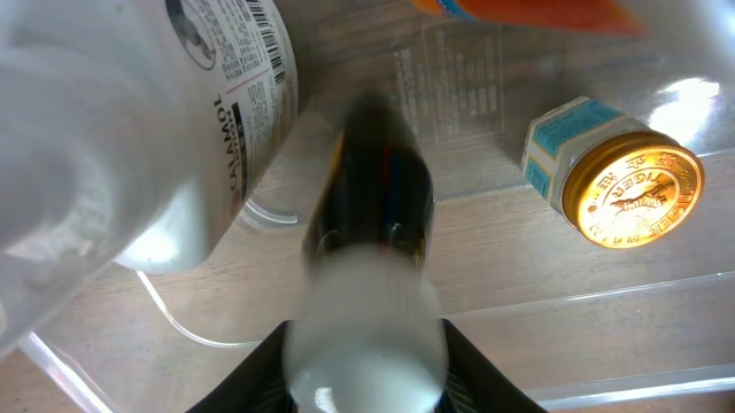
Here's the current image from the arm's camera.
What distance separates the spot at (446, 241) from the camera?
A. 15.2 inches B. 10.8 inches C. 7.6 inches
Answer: C
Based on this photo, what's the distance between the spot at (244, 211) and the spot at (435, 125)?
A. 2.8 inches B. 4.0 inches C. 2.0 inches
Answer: B
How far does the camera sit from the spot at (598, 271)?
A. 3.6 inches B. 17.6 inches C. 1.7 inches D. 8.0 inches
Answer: D
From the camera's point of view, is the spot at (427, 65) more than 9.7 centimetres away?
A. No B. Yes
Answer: B
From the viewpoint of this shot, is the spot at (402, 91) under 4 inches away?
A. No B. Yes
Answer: A
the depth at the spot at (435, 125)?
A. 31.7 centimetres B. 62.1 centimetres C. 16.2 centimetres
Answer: C
